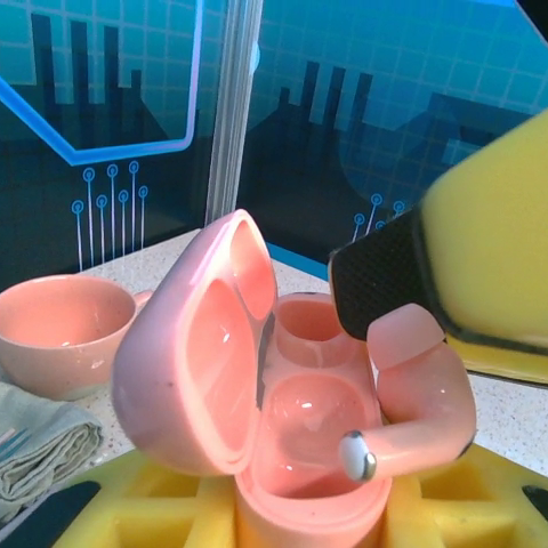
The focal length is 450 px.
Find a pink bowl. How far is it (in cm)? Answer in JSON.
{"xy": [57, 331], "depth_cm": 42.4}
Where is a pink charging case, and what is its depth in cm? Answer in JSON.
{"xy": [281, 400], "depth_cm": 7.1}
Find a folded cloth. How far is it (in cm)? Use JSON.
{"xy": [49, 456], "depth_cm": 29.4}
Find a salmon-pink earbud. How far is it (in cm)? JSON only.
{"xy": [422, 389], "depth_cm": 6.8}
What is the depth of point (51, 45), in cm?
45.7
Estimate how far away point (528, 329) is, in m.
0.038
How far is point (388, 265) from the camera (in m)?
0.079
